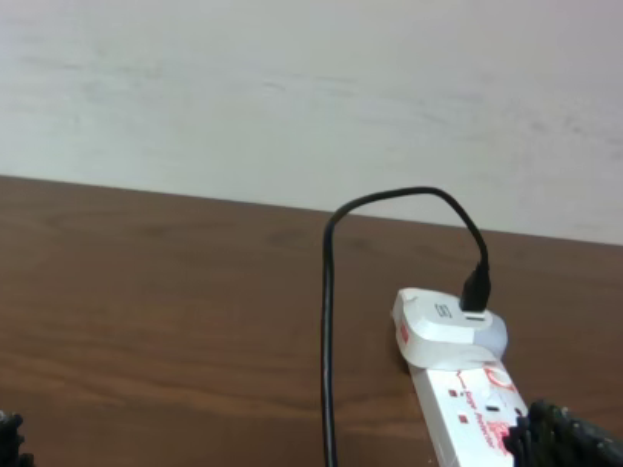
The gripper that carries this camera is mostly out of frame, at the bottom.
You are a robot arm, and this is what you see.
- The white adapter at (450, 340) within 0.6 meters of the fingers' ends? (yes/no)
= yes
